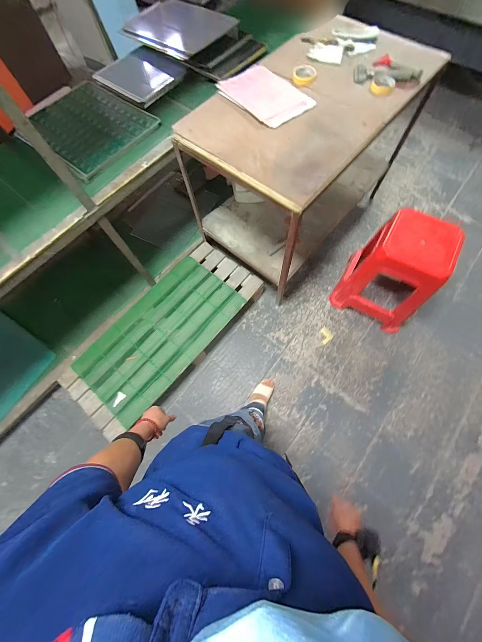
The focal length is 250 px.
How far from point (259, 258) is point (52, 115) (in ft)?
3.694

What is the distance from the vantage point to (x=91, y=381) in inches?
51.18

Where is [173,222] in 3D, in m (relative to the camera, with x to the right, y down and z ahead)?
(-0.510, -0.741, 1.852)

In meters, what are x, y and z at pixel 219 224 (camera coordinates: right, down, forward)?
(-0.127, -0.573, 1.455)

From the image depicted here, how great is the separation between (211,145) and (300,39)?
2.712ft

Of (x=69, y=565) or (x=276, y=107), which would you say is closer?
(x=69, y=565)

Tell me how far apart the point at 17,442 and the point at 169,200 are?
1.726 metres

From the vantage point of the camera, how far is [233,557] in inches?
7.75

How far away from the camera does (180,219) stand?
1869 mm

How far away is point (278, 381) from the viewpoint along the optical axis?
1.362 metres

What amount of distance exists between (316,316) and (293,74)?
3.781ft

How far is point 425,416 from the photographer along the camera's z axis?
1.292m

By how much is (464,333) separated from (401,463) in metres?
0.807

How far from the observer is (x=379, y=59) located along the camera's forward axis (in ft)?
3.421

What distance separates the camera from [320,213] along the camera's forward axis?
1.431m

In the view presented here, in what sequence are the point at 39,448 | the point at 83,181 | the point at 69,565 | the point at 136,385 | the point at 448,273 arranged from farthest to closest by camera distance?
the point at 39,448 → the point at 136,385 → the point at 448,273 → the point at 83,181 → the point at 69,565

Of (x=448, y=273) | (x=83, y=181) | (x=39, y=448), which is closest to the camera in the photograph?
(x=83, y=181)

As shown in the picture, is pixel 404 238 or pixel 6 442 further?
pixel 6 442

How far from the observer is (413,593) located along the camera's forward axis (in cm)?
108.6

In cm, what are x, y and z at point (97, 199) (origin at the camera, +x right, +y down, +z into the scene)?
(-52.7, -44.8, 90.6)

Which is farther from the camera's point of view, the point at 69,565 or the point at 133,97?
the point at 133,97

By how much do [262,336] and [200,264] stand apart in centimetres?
57.6

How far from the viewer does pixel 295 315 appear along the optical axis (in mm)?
1502
